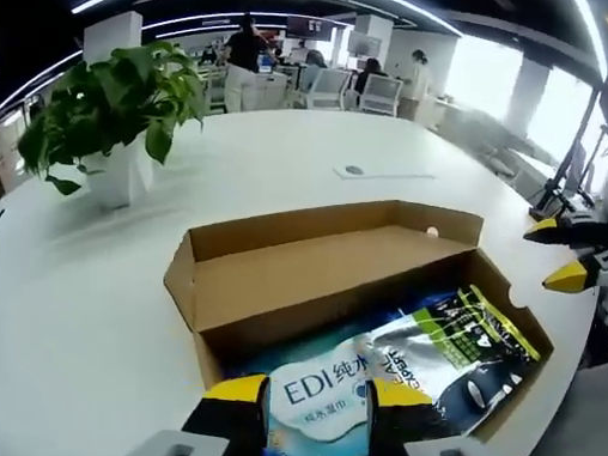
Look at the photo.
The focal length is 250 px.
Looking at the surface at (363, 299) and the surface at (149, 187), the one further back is the surface at (149, 187).
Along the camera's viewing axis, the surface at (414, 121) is 3.284m out.
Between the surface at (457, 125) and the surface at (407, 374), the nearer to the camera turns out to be the surface at (407, 374).
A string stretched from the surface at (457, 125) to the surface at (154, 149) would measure 4.731m.
